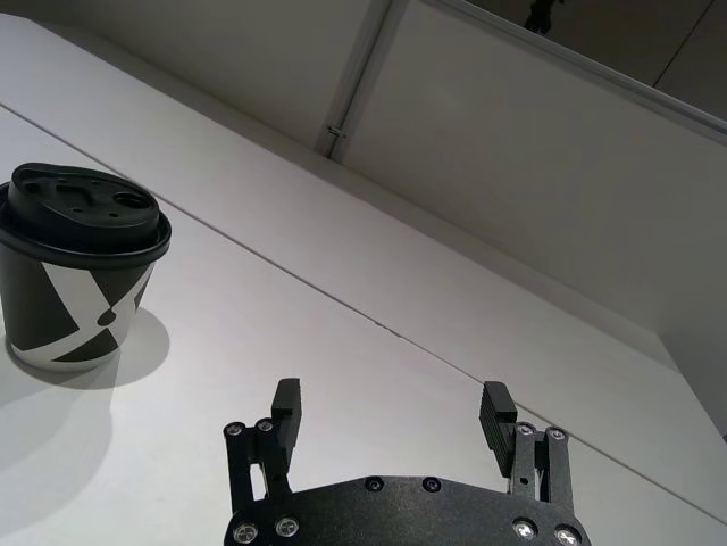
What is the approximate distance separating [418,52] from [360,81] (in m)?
0.112

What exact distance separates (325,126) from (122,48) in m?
0.450

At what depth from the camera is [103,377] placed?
0.921 ft

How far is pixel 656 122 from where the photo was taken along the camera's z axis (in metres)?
0.675

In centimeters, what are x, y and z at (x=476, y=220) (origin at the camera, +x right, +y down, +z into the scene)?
(20.6, -9.9, 82.9)

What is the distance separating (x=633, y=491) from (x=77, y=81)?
0.880 m

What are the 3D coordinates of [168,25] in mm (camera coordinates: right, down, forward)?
(-382, -480, 857)

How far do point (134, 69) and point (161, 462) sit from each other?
0.797m

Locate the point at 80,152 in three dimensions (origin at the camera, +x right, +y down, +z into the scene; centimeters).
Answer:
(-32.2, -13.6, 49.8)

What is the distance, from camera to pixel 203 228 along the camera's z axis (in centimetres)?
46.9

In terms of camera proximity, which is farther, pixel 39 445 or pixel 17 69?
pixel 17 69

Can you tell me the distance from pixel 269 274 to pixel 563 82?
56.1 centimetres

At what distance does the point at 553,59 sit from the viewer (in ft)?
2.251

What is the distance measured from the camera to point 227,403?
12.06 inches

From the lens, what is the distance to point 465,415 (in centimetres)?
40.6

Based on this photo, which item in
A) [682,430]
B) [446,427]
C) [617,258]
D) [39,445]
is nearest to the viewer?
[39,445]

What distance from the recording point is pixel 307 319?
41.9cm

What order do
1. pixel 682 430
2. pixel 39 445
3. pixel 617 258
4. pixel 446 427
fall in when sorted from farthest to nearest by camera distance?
pixel 617 258, pixel 682 430, pixel 446 427, pixel 39 445

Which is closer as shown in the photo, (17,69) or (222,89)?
(17,69)

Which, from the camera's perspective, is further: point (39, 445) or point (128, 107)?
point (128, 107)

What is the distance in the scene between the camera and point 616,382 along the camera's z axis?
1.938ft

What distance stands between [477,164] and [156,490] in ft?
2.308

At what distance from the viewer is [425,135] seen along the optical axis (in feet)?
2.615
